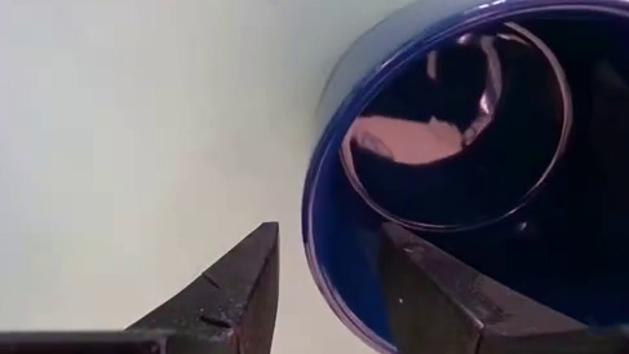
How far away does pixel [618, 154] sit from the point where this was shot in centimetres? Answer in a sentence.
The camera is 14.2 centimetres from pixel [618, 154].

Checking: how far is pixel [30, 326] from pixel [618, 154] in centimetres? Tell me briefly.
Estimated: 31.9 centimetres.

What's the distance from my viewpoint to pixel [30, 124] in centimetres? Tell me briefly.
Looks like 19.9 centimetres.

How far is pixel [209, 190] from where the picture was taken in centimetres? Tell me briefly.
Somewhere near 20.5 centimetres.

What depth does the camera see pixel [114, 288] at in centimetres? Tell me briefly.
Roughly 23.5 centimetres.

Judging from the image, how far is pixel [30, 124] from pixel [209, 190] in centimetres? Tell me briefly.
Looks like 9.4 centimetres.

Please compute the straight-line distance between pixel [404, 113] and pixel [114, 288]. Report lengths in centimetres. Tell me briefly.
About 18.8 centimetres apart.

